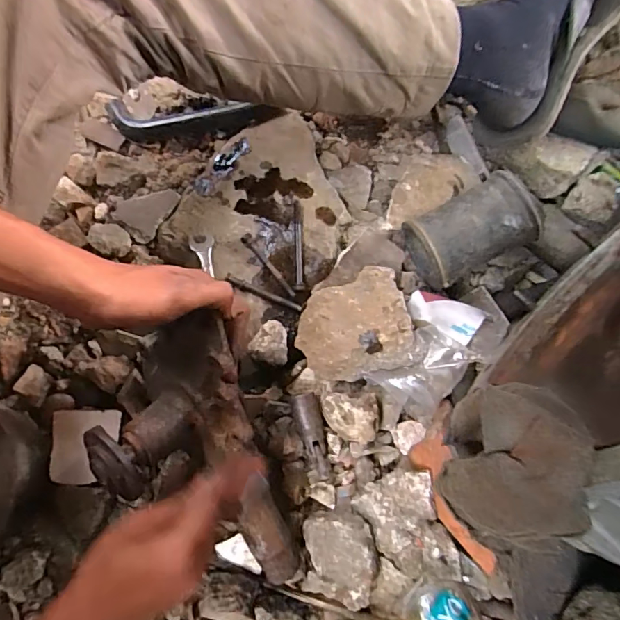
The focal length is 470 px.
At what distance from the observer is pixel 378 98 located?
457 mm

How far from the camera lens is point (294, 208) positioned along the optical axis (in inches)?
20.44

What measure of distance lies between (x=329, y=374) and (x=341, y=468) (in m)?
0.098

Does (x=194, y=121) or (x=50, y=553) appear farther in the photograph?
(x=194, y=121)

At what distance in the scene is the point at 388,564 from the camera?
1.403ft

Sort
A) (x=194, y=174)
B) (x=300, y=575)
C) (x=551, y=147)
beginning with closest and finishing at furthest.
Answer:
1. (x=300, y=575)
2. (x=551, y=147)
3. (x=194, y=174)

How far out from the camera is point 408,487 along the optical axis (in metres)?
0.427

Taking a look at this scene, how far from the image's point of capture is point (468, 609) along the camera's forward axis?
1.294 ft

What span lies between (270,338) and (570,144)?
37.6 cm

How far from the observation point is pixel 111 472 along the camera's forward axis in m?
0.358

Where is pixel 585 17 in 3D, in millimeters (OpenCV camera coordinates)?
(267, -284, 455)

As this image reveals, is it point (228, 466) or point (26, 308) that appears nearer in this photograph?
point (228, 466)

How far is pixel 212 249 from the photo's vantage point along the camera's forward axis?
51.2 cm

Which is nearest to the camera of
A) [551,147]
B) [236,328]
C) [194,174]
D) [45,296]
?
[45,296]

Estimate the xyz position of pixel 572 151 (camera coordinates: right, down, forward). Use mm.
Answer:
(272, -165, 487)

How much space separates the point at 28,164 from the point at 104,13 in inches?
4.95

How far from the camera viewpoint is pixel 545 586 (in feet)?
1.166

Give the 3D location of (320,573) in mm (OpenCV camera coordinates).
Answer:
(10, 240, 428)

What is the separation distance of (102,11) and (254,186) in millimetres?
224

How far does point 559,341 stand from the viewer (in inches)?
13.45

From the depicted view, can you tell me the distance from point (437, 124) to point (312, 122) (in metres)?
0.149

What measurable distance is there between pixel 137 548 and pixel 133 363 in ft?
0.686

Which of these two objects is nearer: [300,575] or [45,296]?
[45,296]
